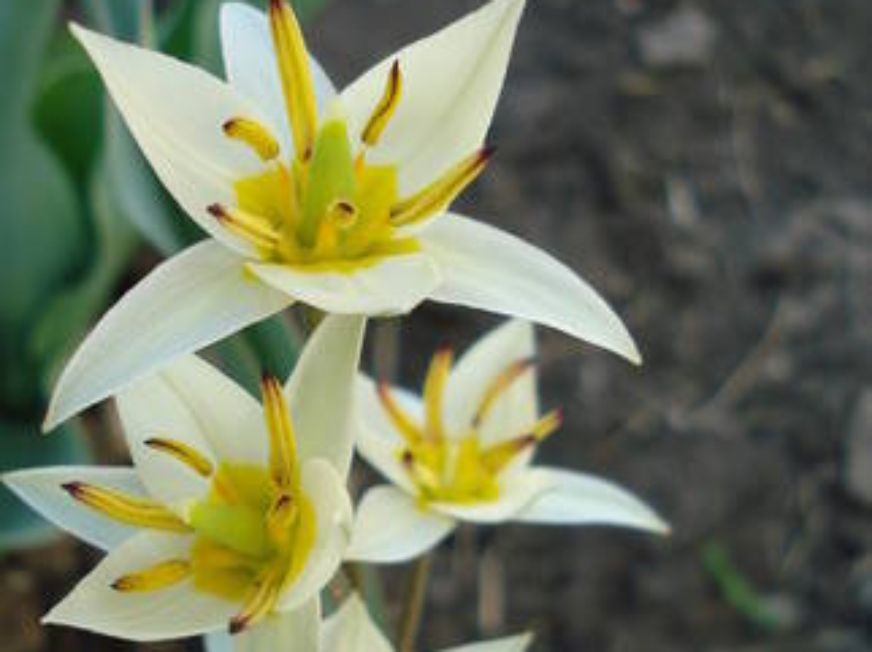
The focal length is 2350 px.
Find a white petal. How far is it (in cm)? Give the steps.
Pixel: (163, 326)
Edges: (50, 404), (245, 271)
Size in pixels = √((245 − 50)² + (404 − 271)²) = 236 px
True size ≈ 1.8 cm
Distance = focal length × true size ÷ size in pixels = 2350 × 1.8 ÷ 236 = 17.9 cm
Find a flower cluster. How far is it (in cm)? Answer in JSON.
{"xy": [291, 447], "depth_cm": 19.0}
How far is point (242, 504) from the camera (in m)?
0.202
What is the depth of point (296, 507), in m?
0.194
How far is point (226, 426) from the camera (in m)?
0.201
